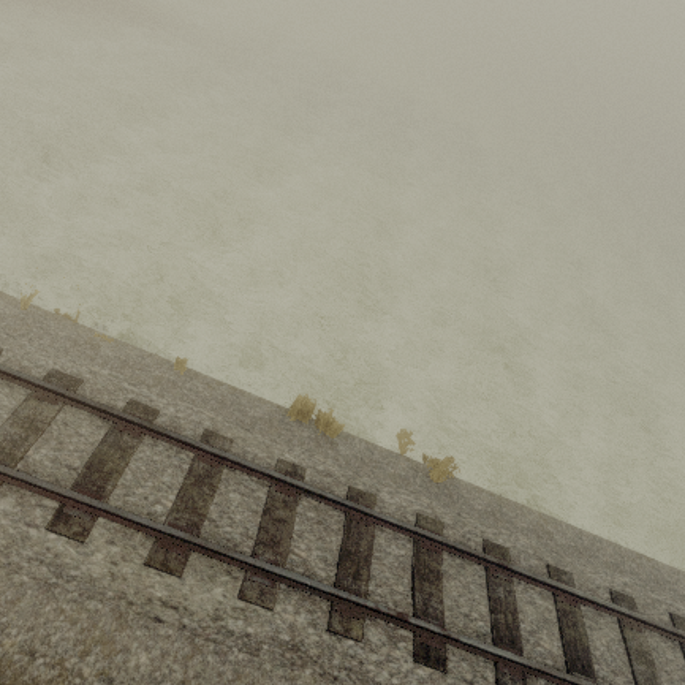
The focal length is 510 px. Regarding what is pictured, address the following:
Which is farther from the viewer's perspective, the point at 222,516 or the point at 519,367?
the point at 519,367

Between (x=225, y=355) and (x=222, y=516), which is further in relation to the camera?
(x=225, y=355)

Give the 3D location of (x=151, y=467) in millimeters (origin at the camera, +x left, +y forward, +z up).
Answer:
(3107, 8160, -1999)

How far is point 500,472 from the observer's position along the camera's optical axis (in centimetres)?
1341

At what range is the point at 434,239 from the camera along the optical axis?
21.8m

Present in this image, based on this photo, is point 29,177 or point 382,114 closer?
point 29,177

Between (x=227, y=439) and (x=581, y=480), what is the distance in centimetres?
1051

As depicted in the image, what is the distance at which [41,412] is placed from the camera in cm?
797

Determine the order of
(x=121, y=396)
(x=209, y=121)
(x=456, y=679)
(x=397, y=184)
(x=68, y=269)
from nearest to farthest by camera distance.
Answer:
(x=456, y=679), (x=121, y=396), (x=68, y=269), (x=209, y=121), (x=397, y=184)

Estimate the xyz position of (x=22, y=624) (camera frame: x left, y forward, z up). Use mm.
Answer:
(3969, 6274, -3471)

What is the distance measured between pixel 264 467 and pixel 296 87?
2513cm

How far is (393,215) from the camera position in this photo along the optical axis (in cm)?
2172

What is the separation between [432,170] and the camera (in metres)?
27.5

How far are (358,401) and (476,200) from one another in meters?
18.0

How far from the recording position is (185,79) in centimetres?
2243

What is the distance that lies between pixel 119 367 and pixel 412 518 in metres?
6.16

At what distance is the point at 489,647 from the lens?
8203 mm

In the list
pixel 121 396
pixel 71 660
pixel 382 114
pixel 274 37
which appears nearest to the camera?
pixel 71 660

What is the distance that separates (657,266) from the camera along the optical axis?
1253 inches

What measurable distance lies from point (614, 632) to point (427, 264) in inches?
528
